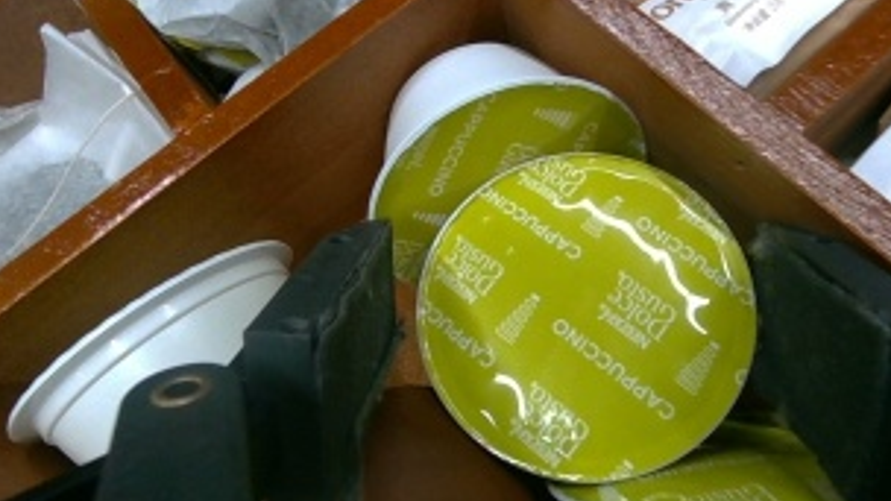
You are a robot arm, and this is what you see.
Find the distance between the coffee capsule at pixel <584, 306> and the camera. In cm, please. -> 8.2 centimetres.
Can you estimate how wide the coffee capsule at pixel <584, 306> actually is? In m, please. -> 0.045 metres.
